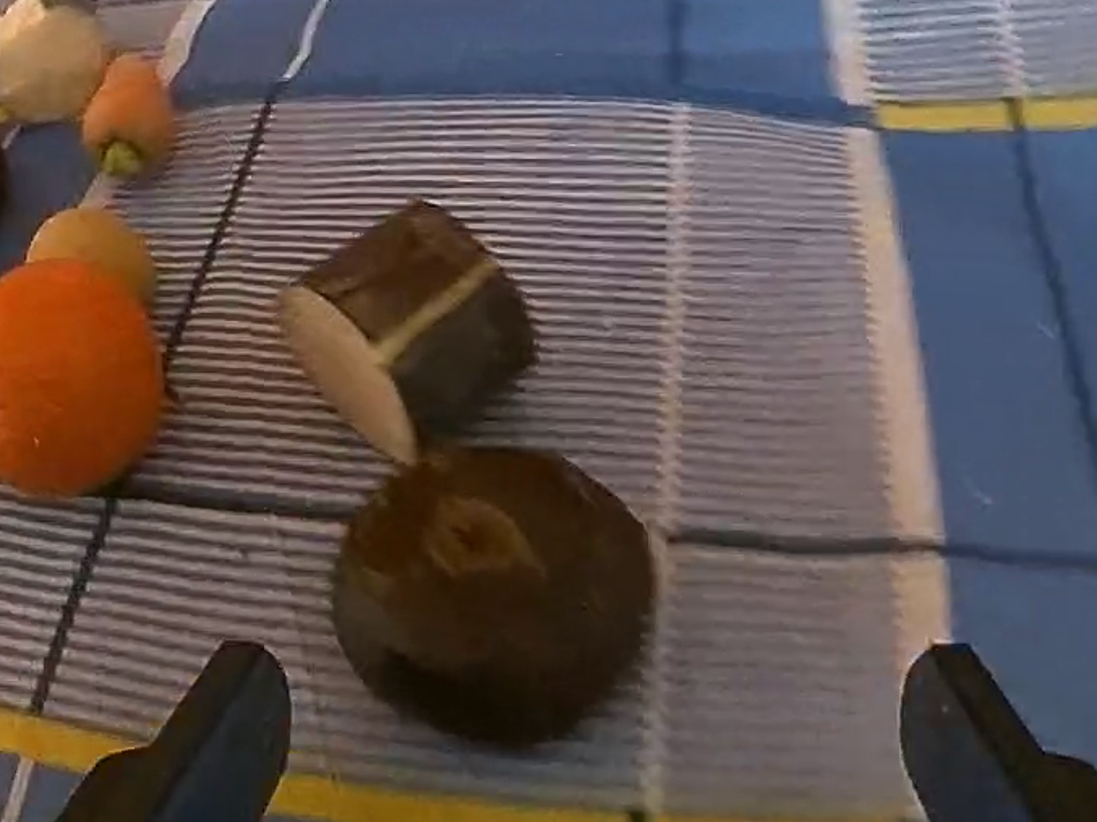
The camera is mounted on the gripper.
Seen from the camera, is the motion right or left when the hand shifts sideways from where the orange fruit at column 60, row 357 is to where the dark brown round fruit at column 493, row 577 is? Right.
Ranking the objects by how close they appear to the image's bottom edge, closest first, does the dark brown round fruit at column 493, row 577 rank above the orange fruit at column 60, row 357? Yes.
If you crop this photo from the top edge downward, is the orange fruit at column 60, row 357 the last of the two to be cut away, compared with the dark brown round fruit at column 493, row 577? No.
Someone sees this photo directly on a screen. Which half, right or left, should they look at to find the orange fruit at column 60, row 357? Left.
